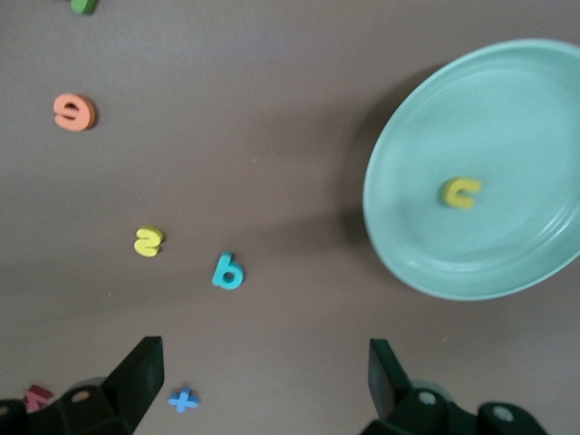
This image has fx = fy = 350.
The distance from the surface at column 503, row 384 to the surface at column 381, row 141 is thirty-one centimetres.
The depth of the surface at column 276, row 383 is thirty-seven centimetres.
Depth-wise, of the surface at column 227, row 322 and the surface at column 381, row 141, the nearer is the surface at column 381, row 141.
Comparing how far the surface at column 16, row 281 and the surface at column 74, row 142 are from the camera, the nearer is the surface at column 74, row 142.
